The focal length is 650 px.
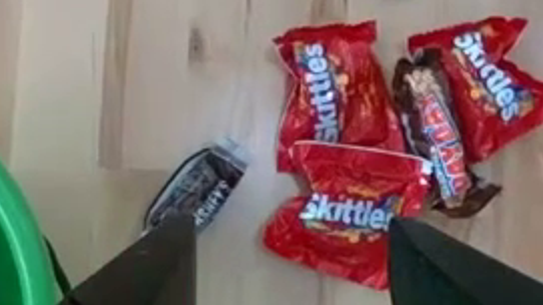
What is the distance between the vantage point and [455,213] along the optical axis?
1.145 ft

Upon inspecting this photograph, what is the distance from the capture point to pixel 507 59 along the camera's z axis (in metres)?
0.371

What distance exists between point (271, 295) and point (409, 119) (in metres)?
0.120

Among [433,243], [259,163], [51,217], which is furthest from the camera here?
[259,163]

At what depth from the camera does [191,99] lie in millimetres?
344

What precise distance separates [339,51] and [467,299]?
27.9 centimetres

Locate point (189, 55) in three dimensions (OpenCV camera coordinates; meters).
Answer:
(-0.045, -0.052, 0.346)

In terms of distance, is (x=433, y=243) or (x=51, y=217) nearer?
(x=433, y=243)

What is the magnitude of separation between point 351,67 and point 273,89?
0.142 ft

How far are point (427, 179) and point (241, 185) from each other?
9.9 centimetres

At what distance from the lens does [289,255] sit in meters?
0.338

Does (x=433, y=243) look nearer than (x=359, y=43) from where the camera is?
Yes

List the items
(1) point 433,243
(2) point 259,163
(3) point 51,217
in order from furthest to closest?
(2) point 259,163
(3) point 51,217
(1) point 433,243

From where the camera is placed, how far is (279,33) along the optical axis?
357 millimetres

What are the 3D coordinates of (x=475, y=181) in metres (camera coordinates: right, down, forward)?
(0.110, 0.015, 0.358)

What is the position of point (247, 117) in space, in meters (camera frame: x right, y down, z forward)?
(-0.014, -0.019, 0.350)

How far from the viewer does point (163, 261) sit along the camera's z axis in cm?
8.5

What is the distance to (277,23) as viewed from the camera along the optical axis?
357mm

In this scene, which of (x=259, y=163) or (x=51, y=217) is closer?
(x=51, y=217)

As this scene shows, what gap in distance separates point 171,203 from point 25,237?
0.431 ft

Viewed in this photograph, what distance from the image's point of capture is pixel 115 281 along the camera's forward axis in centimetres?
7.8

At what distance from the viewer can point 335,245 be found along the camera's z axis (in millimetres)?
342

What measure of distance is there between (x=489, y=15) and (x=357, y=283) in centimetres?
17.4
